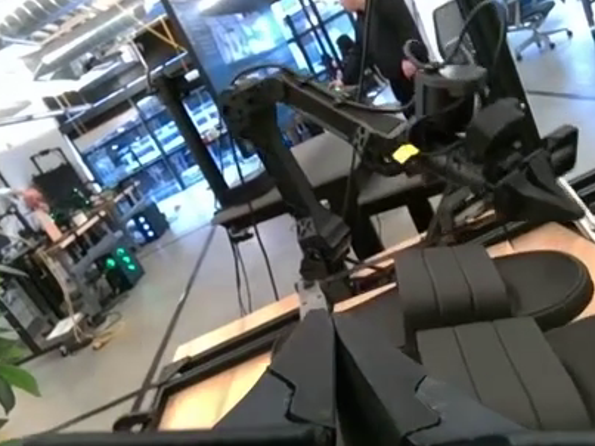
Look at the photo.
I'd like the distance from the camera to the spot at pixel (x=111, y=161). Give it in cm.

519

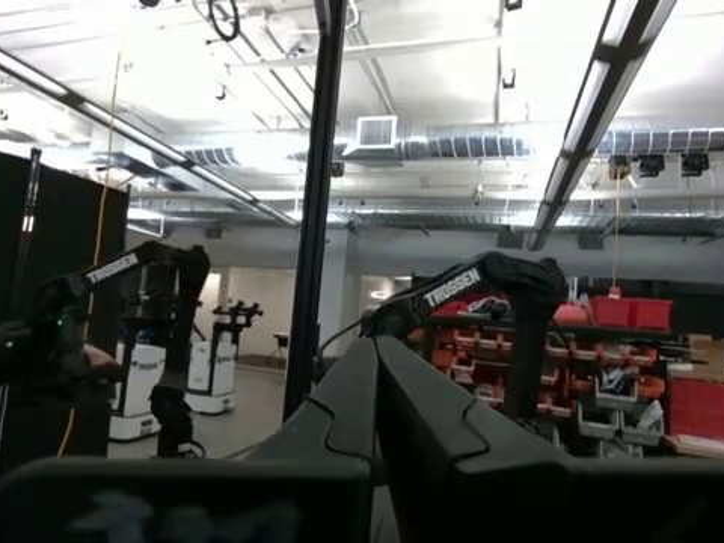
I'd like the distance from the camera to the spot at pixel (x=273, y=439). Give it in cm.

6

